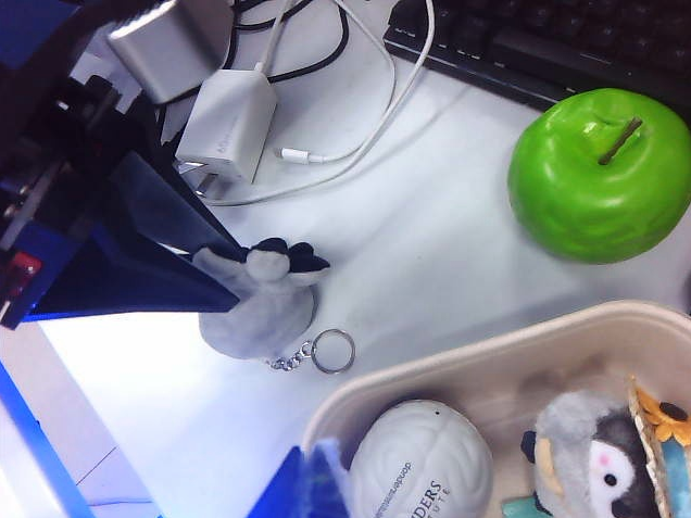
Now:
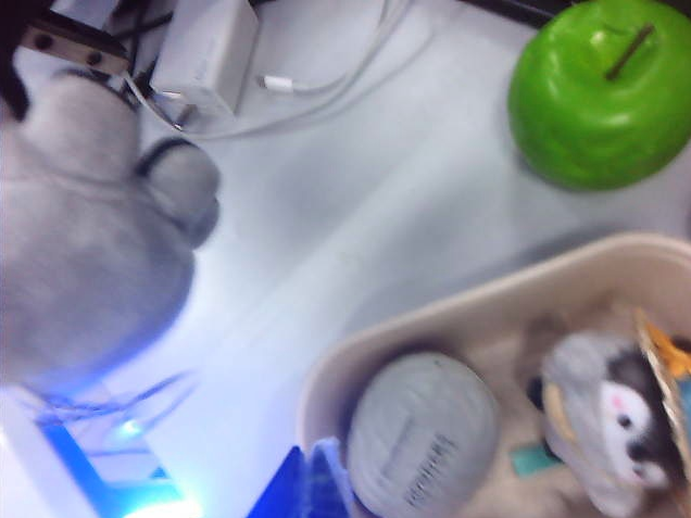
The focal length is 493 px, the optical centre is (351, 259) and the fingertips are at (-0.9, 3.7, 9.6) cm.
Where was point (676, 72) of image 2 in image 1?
[664, 161]
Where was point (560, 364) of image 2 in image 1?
[553, 420]
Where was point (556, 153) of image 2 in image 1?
[553, 230]
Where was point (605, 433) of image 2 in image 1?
[591, 489]
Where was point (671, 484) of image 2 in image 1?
out of view
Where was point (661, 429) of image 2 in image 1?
[644, 490]
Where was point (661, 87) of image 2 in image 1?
[651, 174]
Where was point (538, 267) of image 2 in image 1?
[535, 327]
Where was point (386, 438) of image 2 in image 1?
[383, 482]
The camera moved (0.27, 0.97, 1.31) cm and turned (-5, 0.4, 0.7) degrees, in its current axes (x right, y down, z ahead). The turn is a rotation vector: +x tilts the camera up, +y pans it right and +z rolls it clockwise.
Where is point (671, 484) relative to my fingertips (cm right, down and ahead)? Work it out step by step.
Same point in image 1: out of view, so can't triangulate
Estimated depth ≈ 16.9 cm
Right of the camera = (x - centre x) × depth / focal length = (671 - 351) × 16.9 / 493 = 11.0 cm
Down from the camera = (y - centre y) × depth / focal length = (484 - 259) × 16.9 / 493 = 7.7 cm
From the fingertips = (right, down, depth) - fingertips = (11.0, 7.7, 16.9) - (-0.9, 3.7, 9.6) = (11.9, 4.0, 7.3) cm
Between the fingers? no
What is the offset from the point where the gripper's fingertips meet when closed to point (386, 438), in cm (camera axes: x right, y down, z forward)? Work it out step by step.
Same point in image 1: (383, 482)
Lens distortion: too large to triangulate
Estimated depth ≈ 19.3 cm
Right of the camera = (x - centre x) × depth / focal length = (386 - 351) × 19.3 / 493 = 1.4 cm
Down from the camera = (y - centre y) × depth / focal length = (438 - 259) × 19.3 / 493 = 7.0 cm
From the fingertips = (right, down, depth) - fingertips = (1.4, 7.0, 19.3) - (-0.9, 3.7, 9.6) = (2.3, 3.3, 9.7) cm
Between the fingers? no
